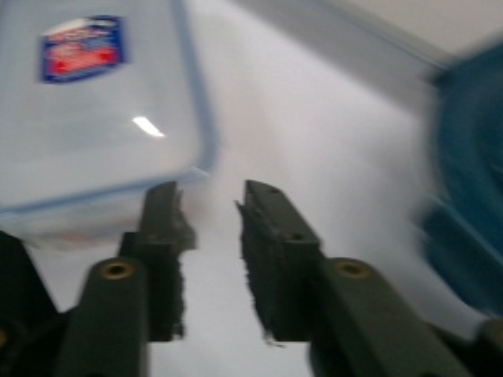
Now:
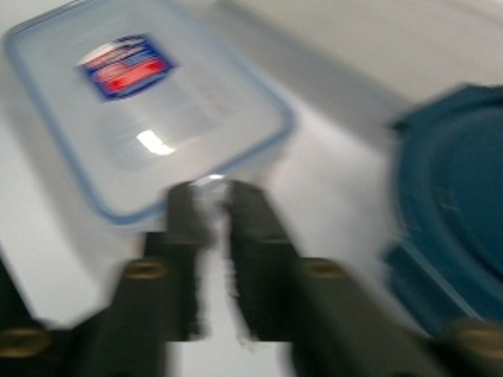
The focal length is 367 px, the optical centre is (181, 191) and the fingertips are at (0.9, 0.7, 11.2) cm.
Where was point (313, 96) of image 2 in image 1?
[328, 50]
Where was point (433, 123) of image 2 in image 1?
[476, 75]
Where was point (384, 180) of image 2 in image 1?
[418, 139]
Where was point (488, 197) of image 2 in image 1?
out of view
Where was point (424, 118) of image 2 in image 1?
[466, 70]
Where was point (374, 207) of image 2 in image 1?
[405, 167]
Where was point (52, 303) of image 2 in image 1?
[62, 285]
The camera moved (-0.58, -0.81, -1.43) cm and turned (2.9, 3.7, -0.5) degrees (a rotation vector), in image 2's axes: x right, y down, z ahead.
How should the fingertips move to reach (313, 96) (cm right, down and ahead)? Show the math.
Match in image 1: (328, 50)
Lens distortion: too large to triangulate
Estimated depth ≈ 29.6 cm
Right of the camera ≈ 10.8 cm
Down from the camera ≈ -7.7 cm
Offset = (right, down, depth) - fingertips = (10.8, -7.7, 29.6) - (0.9, 0.7, 11.2) = (9.9, -8.4, 18.4) cm
Between the fingers? no
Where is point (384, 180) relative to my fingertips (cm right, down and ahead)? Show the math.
Match in image 1: (418, 139)
Lens distortion: small, but the shift is too small to rely on once the turn is undone
Estimated depth ≈ 25.1 cm
Right of the camera = (x - centre x) · depth / focal length = (384 - 181) · 25.1 / 367 = 13.9 cm
Down from the camera = (y - centre y) · depth / focal length = (180 - 191) · 25.1 / 367 = -0.8 cm
Offset = (right, down, depth) - fingertips = (13.9, -0.8, 25.1) - (0.9, 0.7, 11.2) = (13.0, -1.5, 13.9) cm
Between the fingers? no
